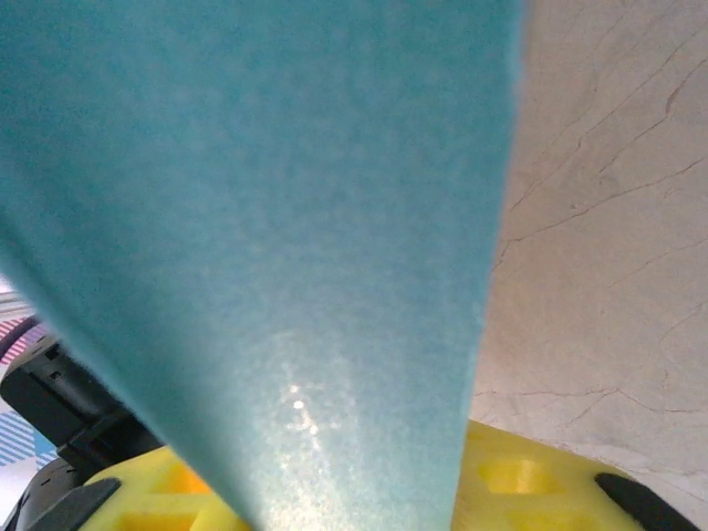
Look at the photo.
I need to know which is nearer the camera, point <586, 439> or point <625, 142>.

Point <625, 142>.

From where the camera sits, does point <490, 383> lie nearer than point <687, 71>? (Y/N)

N.

What's the depth of point <479, 441> in this frame? [cm]

7.4 cm.

Which is closer: point <630, 362>, point <516, 395>?

Point <630, 362>.

Kindly provide the distance between point <625, 142> and point <586, 439>. [cm]

14.1 cm.

How long would a straight line from point <490, 383> to point <516, 395> be? [cm]

1.9 cm.

